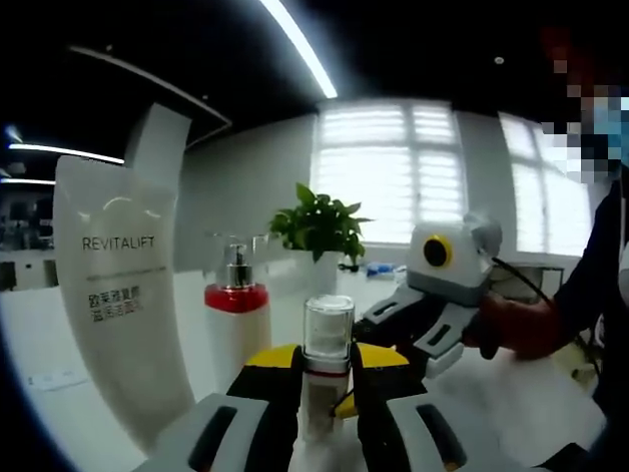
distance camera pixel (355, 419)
That's 13.8 cm.
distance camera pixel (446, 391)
That's 15.5 cm.
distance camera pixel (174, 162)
That's 217.0 cm.
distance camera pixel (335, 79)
That's 212.2 cm.
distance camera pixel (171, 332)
That's 6.7 cm.
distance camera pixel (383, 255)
That's 211.7 cm.
